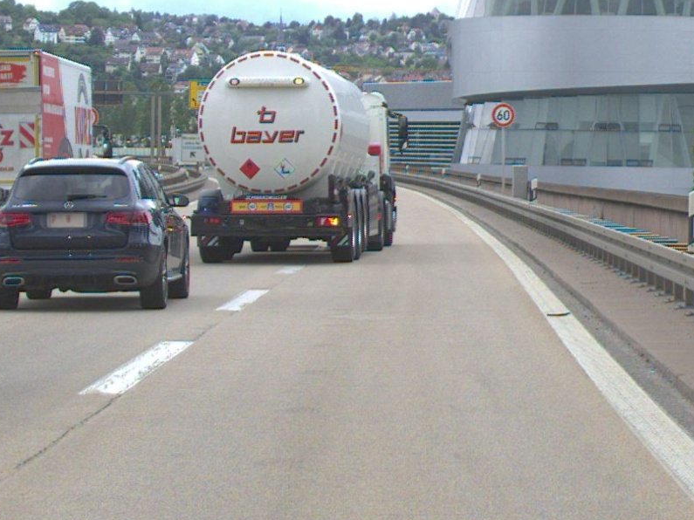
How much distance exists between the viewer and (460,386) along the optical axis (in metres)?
20.6

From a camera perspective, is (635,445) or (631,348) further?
(631,348)

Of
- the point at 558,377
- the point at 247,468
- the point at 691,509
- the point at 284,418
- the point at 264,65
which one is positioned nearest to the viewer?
the point at 691,509

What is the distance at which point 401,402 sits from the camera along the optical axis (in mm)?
19431

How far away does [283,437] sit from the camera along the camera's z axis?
1692cm

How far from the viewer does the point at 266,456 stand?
15.7 meters

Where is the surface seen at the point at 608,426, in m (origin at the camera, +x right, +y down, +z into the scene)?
(1.55, 0.98, 17.70)

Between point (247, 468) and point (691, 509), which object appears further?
point (247, 468)

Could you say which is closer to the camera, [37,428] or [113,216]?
[37,428]

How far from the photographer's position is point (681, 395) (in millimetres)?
19922

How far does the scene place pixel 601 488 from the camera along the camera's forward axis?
14385mm

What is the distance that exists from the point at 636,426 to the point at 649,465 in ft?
7.68

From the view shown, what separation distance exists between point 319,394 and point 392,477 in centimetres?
496

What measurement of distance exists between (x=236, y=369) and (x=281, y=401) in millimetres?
2844

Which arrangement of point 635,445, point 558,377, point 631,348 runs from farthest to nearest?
point 631,348 → point 558,377 → point 635,445

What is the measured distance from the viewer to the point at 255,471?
15.1 metres

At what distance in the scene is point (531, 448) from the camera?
16.4 meters

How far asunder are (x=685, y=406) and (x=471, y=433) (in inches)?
98.9

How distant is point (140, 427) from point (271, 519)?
445cm

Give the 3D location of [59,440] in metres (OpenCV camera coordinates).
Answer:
(-1.59, 0.99, 16.59)

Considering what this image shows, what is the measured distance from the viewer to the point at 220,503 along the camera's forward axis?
1371cm

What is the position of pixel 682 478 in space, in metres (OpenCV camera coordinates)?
(1.66, 1.08, 14.87)

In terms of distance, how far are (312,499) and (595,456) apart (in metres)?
2.54
